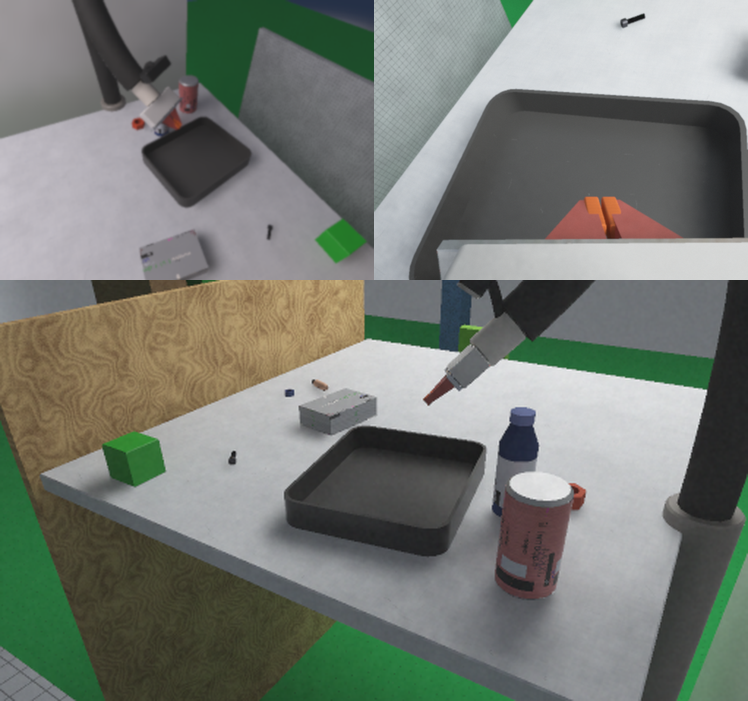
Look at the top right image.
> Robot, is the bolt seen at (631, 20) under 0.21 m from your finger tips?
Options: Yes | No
No
